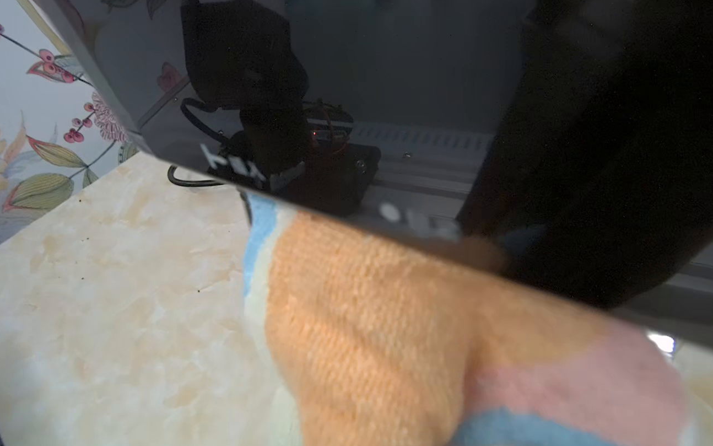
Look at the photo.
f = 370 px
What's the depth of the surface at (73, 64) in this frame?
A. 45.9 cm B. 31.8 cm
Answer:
A
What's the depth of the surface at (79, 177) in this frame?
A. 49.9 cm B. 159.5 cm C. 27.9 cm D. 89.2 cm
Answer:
A
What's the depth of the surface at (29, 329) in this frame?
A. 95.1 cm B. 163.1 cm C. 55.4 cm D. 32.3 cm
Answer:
D
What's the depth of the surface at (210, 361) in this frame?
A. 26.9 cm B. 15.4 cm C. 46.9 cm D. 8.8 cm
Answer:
A
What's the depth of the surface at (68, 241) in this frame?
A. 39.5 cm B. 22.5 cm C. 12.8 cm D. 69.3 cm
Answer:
A
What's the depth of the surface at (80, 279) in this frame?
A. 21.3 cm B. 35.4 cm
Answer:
B
